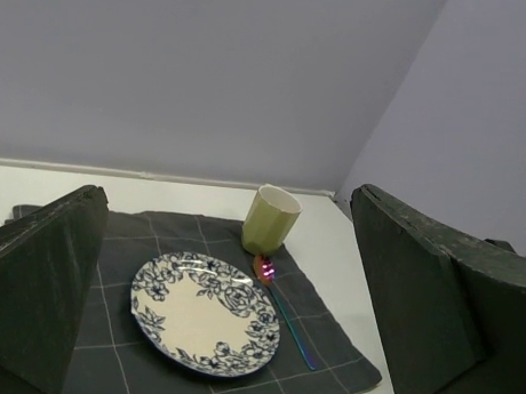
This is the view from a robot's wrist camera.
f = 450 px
[INFO] est. distance the blue-patterned plate at (204,313) to the dark grid-lined cloth at (118,370): 15.1 centimeters.
[INFO] the blue-patterned plate width (real): 21.3 centimeters.
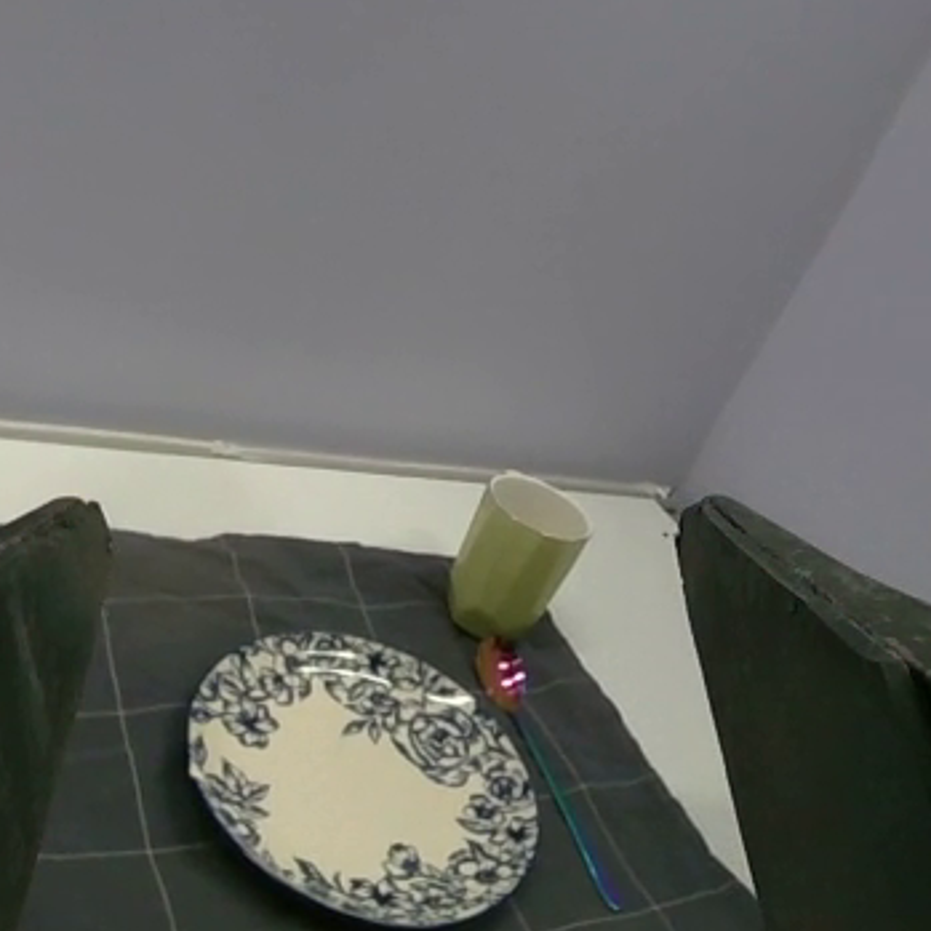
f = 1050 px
[INFO] est. distance the dark grid-lined cloth at (150,921) to the cup at (524,542): 35.5 centimeters.
